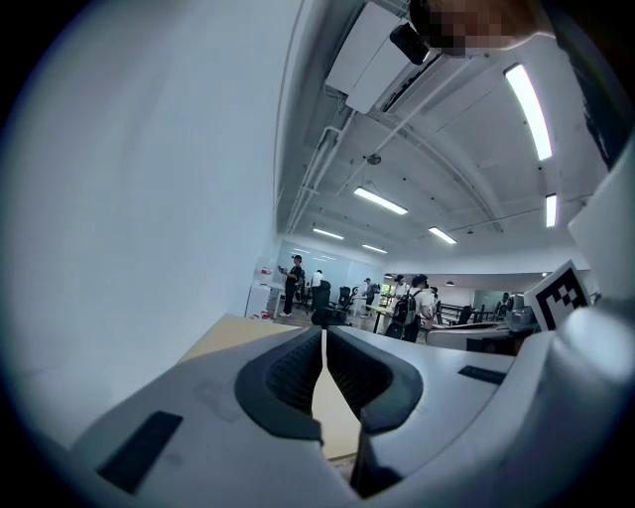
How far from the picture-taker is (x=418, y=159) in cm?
203.0

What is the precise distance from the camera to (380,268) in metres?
4.69

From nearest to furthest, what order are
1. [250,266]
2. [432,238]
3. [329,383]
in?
[329,383]
[250,266]
[432,238]

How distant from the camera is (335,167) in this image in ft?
9.46

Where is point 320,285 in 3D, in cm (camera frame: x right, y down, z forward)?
(3.6, 56.8, 264.9)

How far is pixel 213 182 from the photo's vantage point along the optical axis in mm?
411

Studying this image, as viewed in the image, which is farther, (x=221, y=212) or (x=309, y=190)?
(x=309, y=190)

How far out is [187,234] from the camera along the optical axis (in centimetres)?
35.2

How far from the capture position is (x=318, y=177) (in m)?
2.16

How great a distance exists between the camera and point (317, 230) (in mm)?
4515

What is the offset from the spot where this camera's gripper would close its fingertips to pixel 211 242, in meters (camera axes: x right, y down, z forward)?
(-0.448, -0.099, 0.428)

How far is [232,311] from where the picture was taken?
1174 millimetres

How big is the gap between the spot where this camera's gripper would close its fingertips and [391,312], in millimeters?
3448

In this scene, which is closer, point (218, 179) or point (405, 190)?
point (218, 179)

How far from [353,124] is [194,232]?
244.7 centimetres

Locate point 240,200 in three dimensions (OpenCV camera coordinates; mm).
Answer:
(-431, -291, 745)

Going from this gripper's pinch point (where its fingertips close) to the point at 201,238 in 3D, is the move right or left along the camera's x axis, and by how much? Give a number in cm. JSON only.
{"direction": "left", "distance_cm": 42.1}

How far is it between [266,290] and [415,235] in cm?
492.1

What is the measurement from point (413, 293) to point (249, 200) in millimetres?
2201

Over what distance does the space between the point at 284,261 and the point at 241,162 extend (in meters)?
3.96

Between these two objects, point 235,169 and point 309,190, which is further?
point 309,190

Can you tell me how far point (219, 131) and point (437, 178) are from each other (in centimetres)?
339.5

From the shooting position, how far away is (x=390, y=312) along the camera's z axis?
2.93 meters

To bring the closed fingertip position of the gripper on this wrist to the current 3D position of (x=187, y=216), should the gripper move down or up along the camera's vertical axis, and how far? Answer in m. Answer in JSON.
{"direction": "up", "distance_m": 0.156}

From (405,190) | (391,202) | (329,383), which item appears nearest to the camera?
(329,383)

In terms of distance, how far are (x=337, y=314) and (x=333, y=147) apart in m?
2.63

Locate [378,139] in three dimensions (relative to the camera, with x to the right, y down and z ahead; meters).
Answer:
(0.924, -1.780, 1.902)
